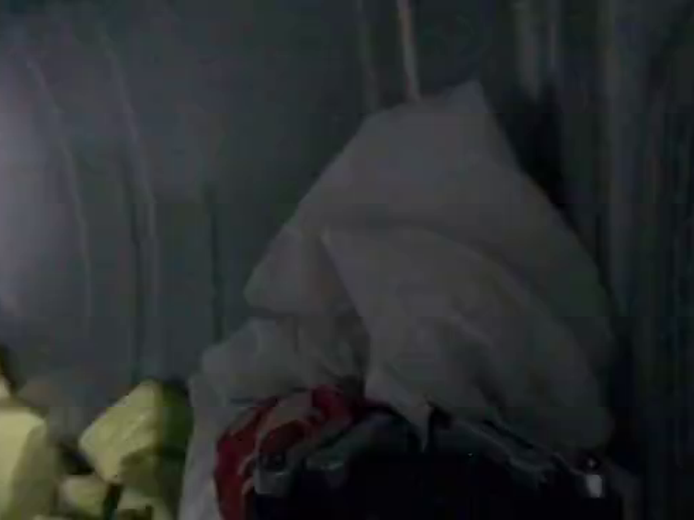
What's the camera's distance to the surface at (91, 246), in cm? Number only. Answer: 32
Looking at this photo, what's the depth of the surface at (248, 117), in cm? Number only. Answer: 26
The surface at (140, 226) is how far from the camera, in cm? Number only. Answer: 30
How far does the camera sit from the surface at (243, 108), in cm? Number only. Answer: 26
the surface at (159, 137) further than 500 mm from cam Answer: No
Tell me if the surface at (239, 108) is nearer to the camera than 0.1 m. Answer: No
